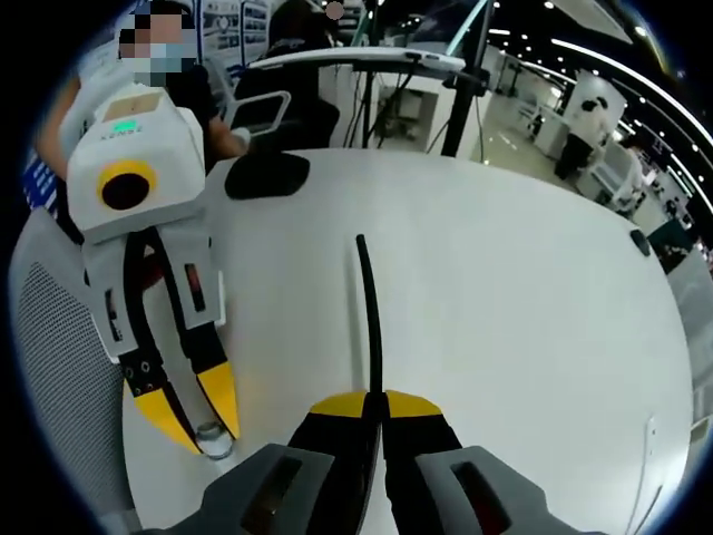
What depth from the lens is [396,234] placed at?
0.669ft

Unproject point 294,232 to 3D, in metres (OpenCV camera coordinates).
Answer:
(-0.064, -0.040, 0.197)

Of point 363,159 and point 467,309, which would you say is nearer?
point 467,309

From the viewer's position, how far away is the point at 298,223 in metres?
0.20

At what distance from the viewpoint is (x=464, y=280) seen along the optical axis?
0.18 m

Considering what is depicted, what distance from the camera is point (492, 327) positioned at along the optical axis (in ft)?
0.53

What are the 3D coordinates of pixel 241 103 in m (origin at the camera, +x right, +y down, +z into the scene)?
(-0.558, -0.773, 0.717)

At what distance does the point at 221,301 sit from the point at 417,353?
124mm

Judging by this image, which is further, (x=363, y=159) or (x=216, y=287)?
(x=363, y=159)

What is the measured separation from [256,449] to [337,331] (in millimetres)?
97

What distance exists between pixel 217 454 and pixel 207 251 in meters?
0.12

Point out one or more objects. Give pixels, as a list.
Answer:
- black cable (371, 313)

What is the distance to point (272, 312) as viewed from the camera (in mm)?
155

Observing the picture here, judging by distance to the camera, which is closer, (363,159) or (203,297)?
(203,297)

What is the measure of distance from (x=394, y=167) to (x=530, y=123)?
438.9 centimetres

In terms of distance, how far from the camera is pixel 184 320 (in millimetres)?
92

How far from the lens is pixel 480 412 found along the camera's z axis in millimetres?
126

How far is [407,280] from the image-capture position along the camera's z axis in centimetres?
17.9
